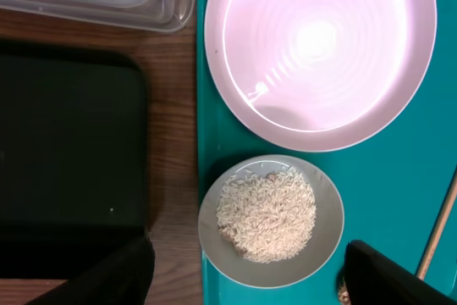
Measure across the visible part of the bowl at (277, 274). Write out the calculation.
Real size ≈ 11.5 cm
Opposite edges: (271, 155), (271, 287)
Apparent size = 287 − 155 = 132 px
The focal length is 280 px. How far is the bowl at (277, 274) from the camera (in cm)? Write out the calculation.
Distance = focal length × real size / apparent size = 280 × 11.5 / 132 = 24.4 cm
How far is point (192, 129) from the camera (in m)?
0.248
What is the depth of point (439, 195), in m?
0.285
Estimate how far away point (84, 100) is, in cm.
23.1
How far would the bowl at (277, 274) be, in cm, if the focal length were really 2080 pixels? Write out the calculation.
Distance = focal length × real size / apparent size = 2080 × 11.5 / 132 = 181.2 cm
